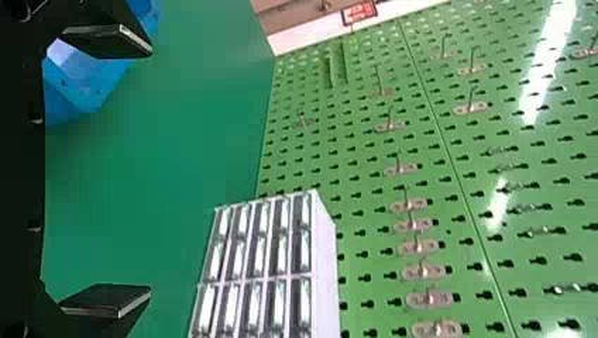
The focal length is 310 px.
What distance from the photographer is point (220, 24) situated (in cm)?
82.8

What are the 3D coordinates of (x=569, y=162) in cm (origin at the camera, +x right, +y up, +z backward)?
(53.4, 1.8, -59.9)

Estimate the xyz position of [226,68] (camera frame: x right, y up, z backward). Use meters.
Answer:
(-0.199, 0.279, -0.816)

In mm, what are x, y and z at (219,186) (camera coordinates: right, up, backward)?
(-181, -33, -679)

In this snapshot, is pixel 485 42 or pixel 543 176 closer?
pixel 543 176

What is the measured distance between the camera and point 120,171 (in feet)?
1.431

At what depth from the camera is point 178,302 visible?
0.495 m

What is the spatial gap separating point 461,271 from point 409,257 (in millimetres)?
92

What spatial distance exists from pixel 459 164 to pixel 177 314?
639mm

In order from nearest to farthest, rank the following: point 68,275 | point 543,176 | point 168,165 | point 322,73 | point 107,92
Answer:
point 107,92
point 68,275
point 168,165
point 543,176
point 322,73

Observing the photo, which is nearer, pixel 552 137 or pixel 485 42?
pixel 552 137

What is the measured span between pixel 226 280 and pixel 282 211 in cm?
15.5

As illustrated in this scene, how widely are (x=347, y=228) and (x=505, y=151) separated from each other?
39.0cm

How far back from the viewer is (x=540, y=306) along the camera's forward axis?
479 mm

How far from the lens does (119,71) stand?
0.341 metres

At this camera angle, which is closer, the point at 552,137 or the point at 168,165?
the point at 168,165

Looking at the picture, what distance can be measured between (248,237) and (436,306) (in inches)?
13.94

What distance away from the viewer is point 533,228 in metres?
0.549

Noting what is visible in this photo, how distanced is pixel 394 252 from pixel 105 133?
544 mm

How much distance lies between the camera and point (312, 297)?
1.497 ft

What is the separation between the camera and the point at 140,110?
49.5cm

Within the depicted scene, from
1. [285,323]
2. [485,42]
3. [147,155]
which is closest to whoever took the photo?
[285,323]

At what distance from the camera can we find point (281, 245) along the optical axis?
526 millimetres
